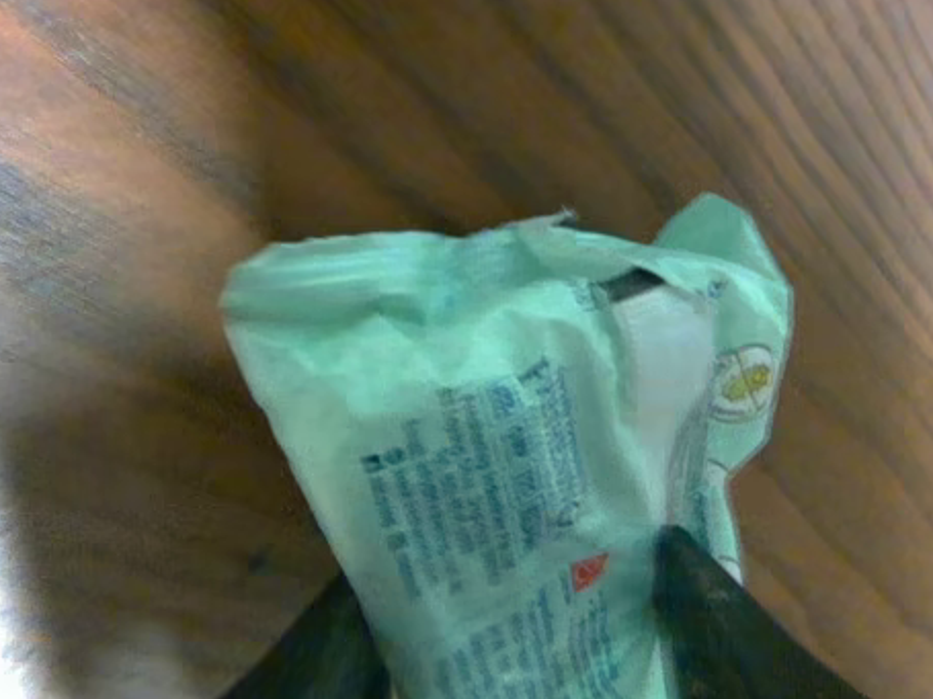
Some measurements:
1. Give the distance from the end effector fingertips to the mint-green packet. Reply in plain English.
About 0.039 m.
